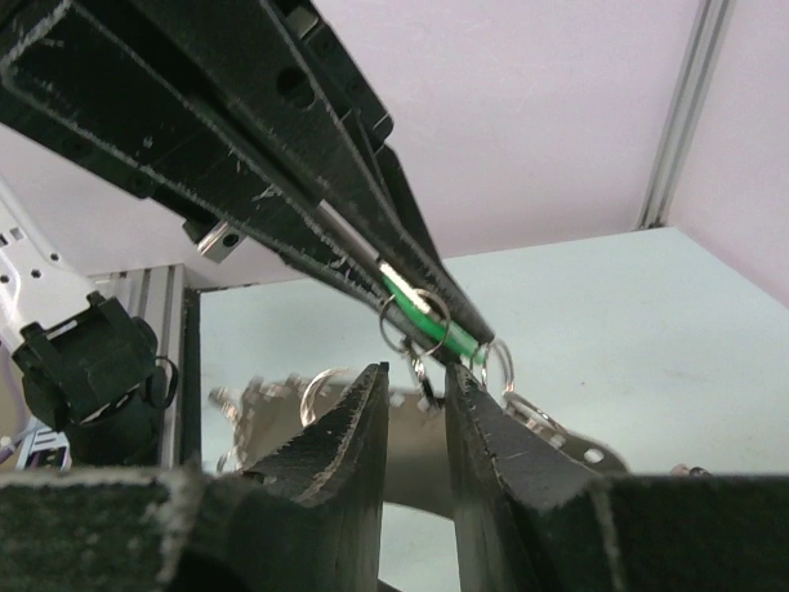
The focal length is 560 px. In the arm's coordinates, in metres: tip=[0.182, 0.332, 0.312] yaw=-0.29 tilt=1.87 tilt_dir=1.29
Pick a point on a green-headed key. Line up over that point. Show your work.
Green-headed key: at (435, 323)
Going straight down, the gripper lands at: (416, 375)
Gap right in the image ≈ 0.005 m
Gap up in the image ≈ 0.005 m
Image right, in the arm's axes = (cos(yaw), sin(yaw)) = (cos(-0.29), sin(-0.29)) = (0.958, -0.286)
Image up, in the arm's axes = (-sin(yaw), cos(yaw)) = (0.286, 0.958)
Move = gap right × image right + gap up × image up = 0.005 × (0.958, -0.286) + 0.005 × (0.286, 0.958) = (0.006, 0.003) m
Target = tip + move = (0.182, 0.332) + (0.006, 0.003) = (0.188, 0.335) m
Distance to move = √(0.006² + 0.003²) = 0.007 m
Already lined up (within 0.02 m)? 0.007 < 0.02, so yes
